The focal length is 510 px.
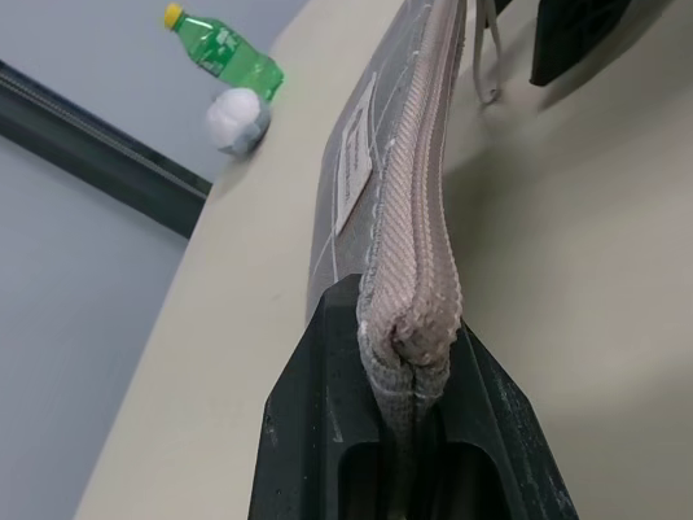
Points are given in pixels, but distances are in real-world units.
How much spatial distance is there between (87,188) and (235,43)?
0.387 meters

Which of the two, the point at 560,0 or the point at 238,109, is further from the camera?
the point at 238,109

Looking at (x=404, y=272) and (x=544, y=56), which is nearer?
(x=404, y=272)

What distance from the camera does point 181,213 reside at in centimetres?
84.4

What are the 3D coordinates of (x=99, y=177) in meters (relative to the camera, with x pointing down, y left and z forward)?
(-0.132, 0.392, 0.788)

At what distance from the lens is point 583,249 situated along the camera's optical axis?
0.524ft

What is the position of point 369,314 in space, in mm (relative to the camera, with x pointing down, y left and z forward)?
(7, -3, 63)

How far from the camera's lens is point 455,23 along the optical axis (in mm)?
115

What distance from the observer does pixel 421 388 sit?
0.063 metres

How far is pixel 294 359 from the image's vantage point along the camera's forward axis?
0.236 feet

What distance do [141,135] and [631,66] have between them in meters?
0.783

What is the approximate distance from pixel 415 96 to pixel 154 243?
833 mm

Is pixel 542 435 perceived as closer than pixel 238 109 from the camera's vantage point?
Yes

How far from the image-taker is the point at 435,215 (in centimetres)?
7.3

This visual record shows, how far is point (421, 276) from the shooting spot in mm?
63

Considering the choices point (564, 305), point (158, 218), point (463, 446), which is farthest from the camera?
point (158, 218)

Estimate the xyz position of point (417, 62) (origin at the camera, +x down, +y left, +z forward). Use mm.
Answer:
(-41, -15, 106)

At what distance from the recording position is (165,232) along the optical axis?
0.863 m

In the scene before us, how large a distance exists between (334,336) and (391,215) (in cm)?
1.9

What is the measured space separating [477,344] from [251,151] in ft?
1.874

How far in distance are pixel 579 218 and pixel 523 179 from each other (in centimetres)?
3.4

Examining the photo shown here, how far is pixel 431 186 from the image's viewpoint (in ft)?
0.257

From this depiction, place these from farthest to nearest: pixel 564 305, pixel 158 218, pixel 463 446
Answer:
pixel 158 218
pixel 564 305
pixel 463 446
